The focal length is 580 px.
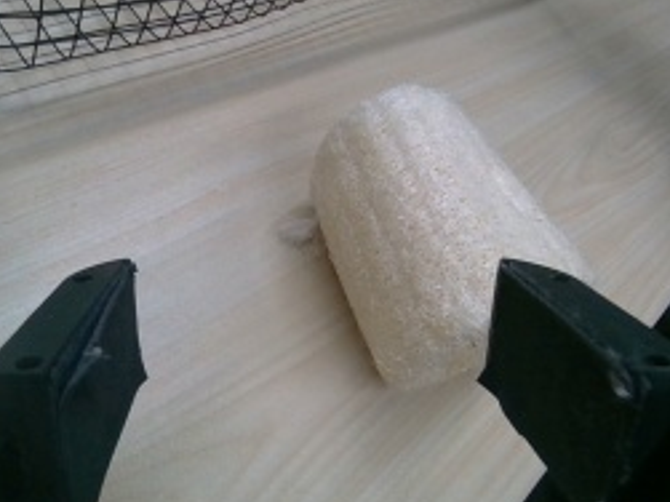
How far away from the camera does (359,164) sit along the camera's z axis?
173 mm

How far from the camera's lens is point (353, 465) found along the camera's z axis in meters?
0.175

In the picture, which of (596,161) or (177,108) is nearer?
(177,108)

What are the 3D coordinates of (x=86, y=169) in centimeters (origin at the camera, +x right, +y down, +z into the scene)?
(-8.0, -2.6, 17.7)

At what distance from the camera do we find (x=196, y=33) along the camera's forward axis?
23.1 cm

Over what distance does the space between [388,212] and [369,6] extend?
0.177 m

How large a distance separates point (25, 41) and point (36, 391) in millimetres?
170

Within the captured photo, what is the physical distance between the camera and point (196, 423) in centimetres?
15.7

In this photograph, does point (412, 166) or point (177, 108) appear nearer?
point (412, 166)

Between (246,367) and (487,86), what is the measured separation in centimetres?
21.5

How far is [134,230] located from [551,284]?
0.416ft

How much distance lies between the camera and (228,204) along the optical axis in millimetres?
198

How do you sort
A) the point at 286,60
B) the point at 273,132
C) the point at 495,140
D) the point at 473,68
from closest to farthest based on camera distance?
the point at 273,132, the point at 286,60, the point at 495,140, the point at 473,68

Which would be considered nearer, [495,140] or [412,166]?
[412,166]

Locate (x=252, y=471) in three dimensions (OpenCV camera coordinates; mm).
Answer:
(-23, 62, 159)

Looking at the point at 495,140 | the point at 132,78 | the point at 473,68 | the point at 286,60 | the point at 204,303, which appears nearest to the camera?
the point at 204,303

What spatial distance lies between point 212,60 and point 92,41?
1.86 inches

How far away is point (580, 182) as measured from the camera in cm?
31.3

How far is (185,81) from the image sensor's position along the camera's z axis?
0.215 m

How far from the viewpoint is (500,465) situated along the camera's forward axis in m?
0.202

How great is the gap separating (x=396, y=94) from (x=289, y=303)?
0.073 metres

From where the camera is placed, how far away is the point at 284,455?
0.166 metres

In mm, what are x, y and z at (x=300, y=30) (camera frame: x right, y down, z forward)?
(-16, -100, 263)
